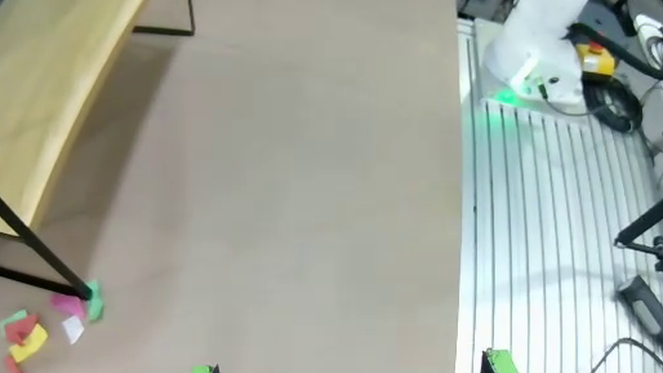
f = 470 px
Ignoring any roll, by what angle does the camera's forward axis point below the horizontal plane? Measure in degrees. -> 59
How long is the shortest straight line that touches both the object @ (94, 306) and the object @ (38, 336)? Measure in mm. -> 50
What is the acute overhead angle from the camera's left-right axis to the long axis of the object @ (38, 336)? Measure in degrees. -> 45
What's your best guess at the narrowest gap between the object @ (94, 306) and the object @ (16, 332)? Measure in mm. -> 59
